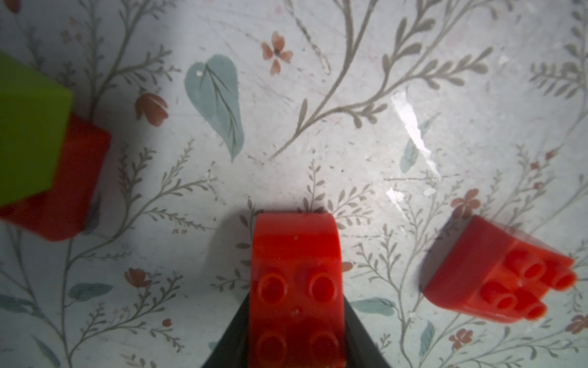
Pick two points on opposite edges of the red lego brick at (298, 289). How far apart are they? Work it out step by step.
Real span: about 3.1 cm
Edges: (250, 289), (342, 289)
Span in pixels = 342 - 250 = 92 px
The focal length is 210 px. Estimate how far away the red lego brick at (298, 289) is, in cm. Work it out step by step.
Distance = focal length * real span / span in pixels = 210 * 3.1 / 92 = 7.1 cm
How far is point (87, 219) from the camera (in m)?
0.09
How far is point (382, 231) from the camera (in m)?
0.10
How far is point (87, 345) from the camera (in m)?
0.12
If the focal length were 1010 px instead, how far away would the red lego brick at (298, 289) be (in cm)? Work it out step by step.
Distance = focal length * real span / span in pixels = 1010 * 3.1 / 92 = 34.0 cm
